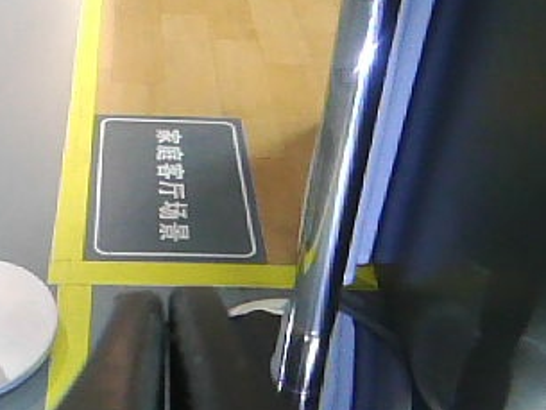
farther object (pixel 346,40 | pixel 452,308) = Pixel 452,308
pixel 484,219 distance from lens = 41.7in
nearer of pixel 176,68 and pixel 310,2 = Pixel 176,68
